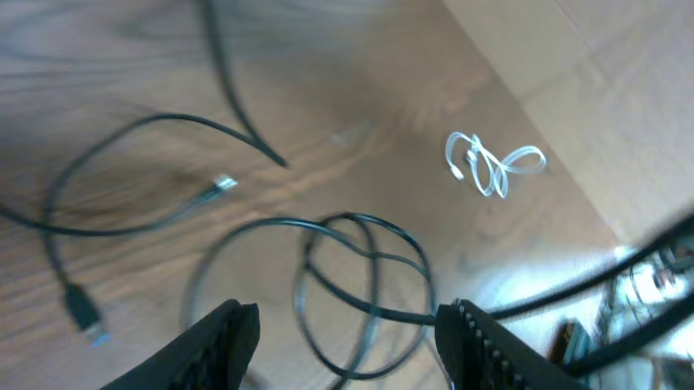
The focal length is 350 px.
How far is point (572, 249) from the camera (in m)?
0.670
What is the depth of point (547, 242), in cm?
63.4
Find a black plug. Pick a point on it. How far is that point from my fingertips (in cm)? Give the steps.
Where the fingertips would meet: pixel (345, 320), depth ≈ 9.5 cm
Black plug: pixel (82, 310), depth ≈ 25.8 cm
Ahead = object depth - fingertip depth = 25.8 - 9.5 = 16.3 cm
Right of the fingertips ≈ -19.6 cm
Down from the fingertips ≈ 5.1 cm
Total distance = √(ahead² + right² + down²) = √(16.3² + (-19.6)² + 5.1²) = 26.0 cm
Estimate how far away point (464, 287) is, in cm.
47.6
